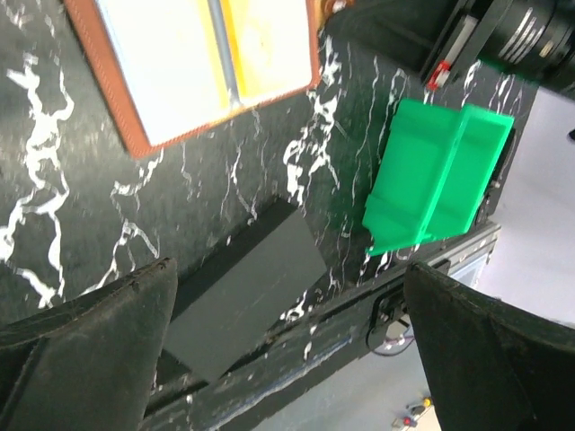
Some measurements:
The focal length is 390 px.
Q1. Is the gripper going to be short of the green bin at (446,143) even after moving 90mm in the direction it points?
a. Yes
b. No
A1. a

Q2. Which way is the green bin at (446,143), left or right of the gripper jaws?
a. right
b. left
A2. a

